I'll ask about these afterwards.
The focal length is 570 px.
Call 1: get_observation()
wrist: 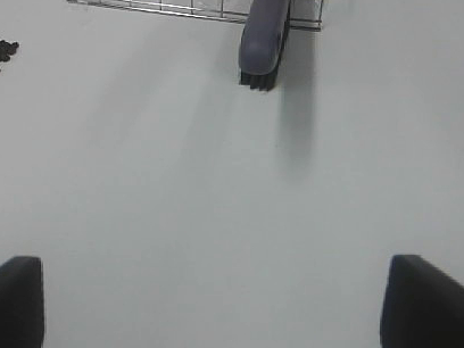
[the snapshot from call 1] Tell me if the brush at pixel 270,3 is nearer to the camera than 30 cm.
No
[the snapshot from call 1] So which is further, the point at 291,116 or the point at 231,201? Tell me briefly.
It's the point at 291,116.
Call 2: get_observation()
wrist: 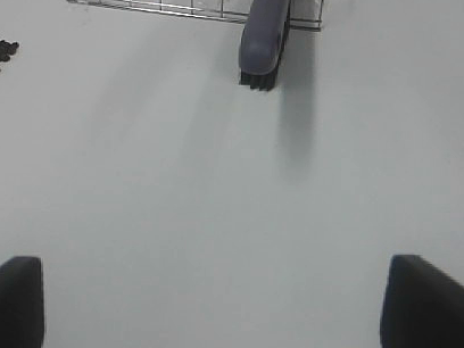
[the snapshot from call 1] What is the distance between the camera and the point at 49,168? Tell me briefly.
Its depth is about 48.0 cm.
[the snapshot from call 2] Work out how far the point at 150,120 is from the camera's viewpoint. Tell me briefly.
It's 52.5 cm away.
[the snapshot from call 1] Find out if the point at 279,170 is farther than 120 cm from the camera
No
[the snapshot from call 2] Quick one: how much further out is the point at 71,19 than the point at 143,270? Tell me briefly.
Just about 21.4 cm.
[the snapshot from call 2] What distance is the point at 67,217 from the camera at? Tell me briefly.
It's 44.7 cm away.
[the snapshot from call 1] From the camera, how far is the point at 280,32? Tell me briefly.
Roughly 42.5 cm.
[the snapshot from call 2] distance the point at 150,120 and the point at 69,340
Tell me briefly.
Straight line: 21.8 cm.
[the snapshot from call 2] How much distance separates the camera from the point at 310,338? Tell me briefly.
About 38.9 cm from the camera.
